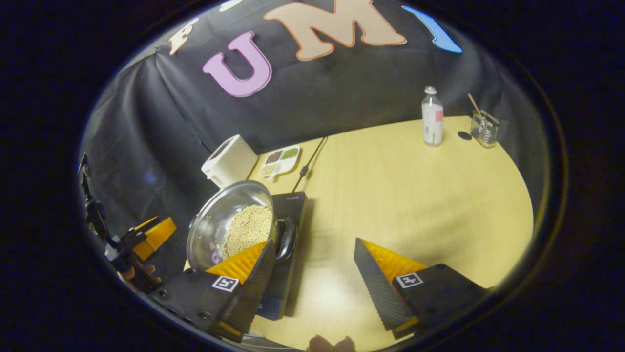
Report the depth value at the wooden table at x=415, y=196. Use millimeters. No need to be exact. Number only.
Answer: 294
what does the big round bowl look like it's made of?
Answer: shiny metal
please estimate depth for the bottle at x=432, y=116
Use millimeters. No need to be exact. Number only.
Answer: 288
Let me check the distance from the wooden table at x=415, y=196 to the induction cooktop at x=276, y=295. Use millimeters. No need to be exact. Number only.
Answer: 358
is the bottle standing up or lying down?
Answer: it's standing upright on the table.
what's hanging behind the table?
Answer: black fabric with big colorful letters
